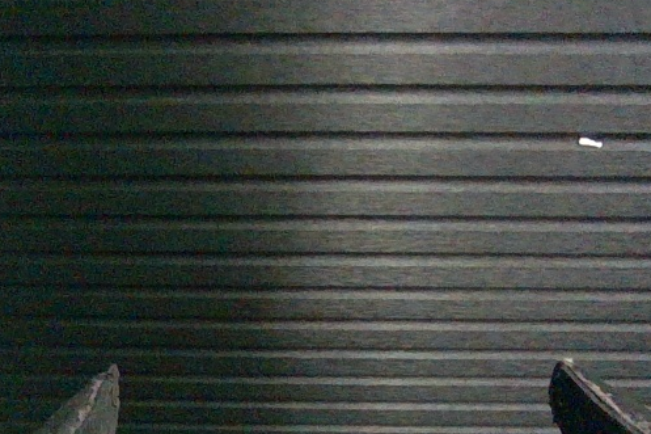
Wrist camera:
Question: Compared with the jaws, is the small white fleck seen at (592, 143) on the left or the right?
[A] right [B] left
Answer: A

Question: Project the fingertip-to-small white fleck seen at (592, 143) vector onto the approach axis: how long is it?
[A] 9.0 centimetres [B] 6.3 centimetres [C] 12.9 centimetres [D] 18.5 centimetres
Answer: D

